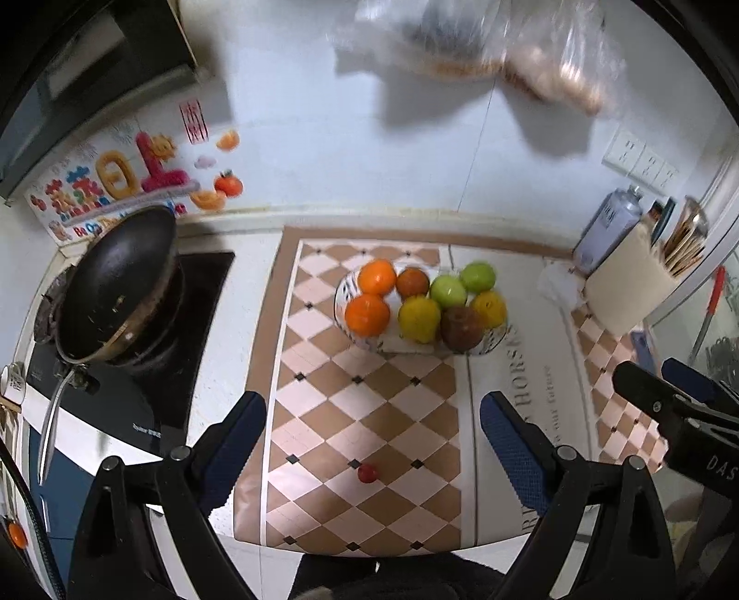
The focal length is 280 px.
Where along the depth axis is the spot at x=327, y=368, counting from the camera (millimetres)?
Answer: From the viewpoint of this photo, the spot at x=327, y=368 is 403mm away.
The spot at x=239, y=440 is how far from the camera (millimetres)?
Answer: Seen from the camera, the spot at x=239, y=440 lies at a depth of 84mm.
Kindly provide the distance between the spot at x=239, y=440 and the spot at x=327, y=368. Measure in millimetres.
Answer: The segment joining the spot at x=239, y=440 and the spot at x=327, y=368 has a length of 321mm.
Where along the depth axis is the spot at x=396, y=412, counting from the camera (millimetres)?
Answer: The depth of the spot at x=396, y=412 is 373mm.
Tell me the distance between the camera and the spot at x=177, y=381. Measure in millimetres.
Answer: The spot at x=177, y=381 sits 371mm from the camera.
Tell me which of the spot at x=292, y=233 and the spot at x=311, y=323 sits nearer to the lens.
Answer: Depth-wise, of the spot at x=292, y=233 and the spot at x=311, y=323, the nearer is the spot at x=311, y=323.
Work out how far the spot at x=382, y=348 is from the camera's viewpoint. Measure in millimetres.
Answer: The spot at x=382, y=348 appears at a camera distance of 402mm.
